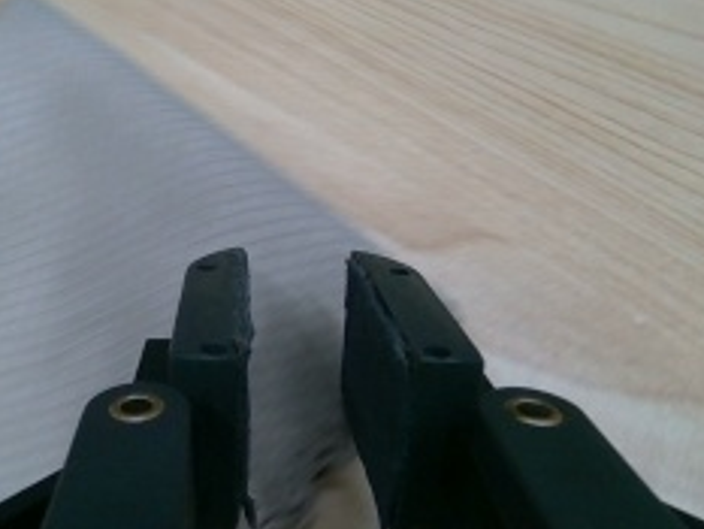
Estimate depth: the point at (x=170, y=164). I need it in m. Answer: 0.133 m
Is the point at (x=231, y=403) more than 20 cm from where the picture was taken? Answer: no
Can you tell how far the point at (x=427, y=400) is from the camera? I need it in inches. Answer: 3.0 in
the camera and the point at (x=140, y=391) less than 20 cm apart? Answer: yes
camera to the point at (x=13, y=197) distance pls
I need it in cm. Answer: 12.9 cm
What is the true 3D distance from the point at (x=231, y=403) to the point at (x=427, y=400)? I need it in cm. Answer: 2.2 cm
